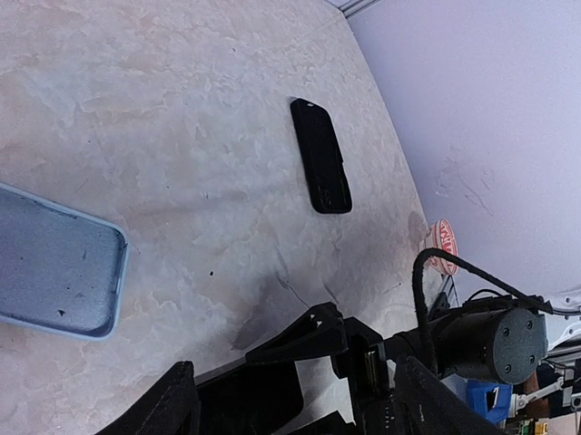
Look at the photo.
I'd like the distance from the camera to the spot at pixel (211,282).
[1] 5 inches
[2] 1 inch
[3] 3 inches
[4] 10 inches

[4]

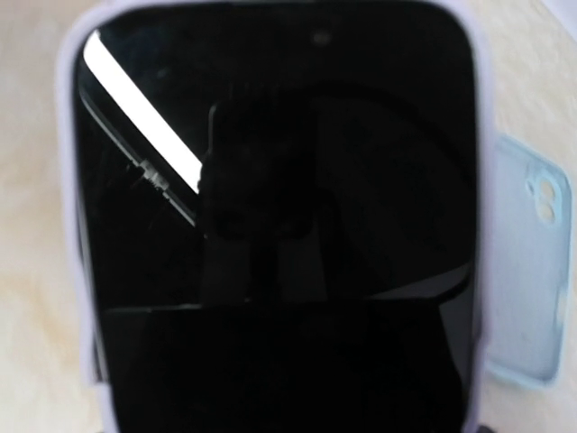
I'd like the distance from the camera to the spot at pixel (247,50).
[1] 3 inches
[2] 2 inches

[1]

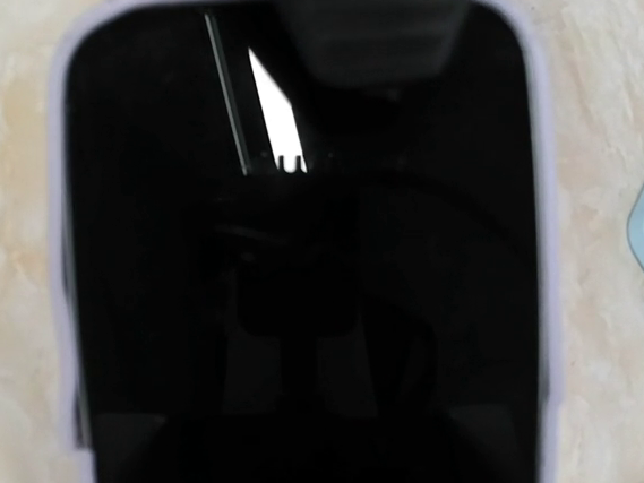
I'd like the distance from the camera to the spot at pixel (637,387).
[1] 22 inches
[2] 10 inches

[2]

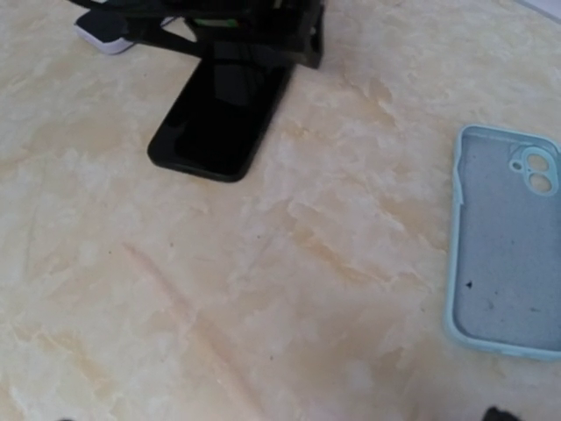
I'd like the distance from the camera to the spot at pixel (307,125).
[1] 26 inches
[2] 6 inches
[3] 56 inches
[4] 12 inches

[4]

